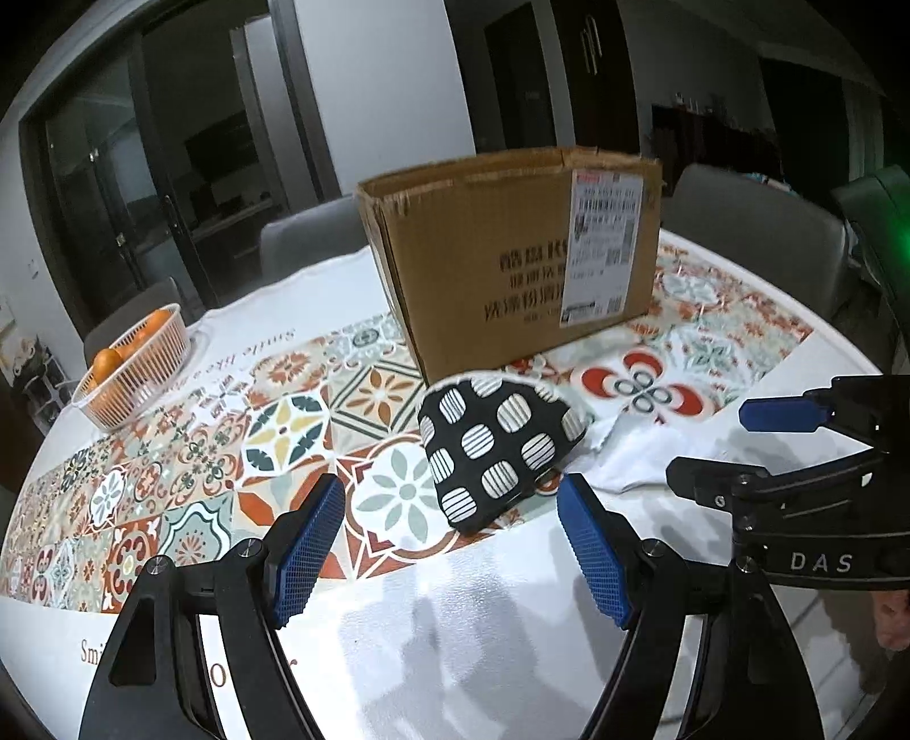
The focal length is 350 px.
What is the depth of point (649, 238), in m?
0.24
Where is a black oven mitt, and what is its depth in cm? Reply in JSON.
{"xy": [494, 432], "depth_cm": 18.0}
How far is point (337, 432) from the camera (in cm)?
26.1
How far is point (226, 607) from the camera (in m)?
0.05
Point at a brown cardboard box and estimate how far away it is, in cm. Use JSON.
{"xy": [472, 240], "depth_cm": 20.4}
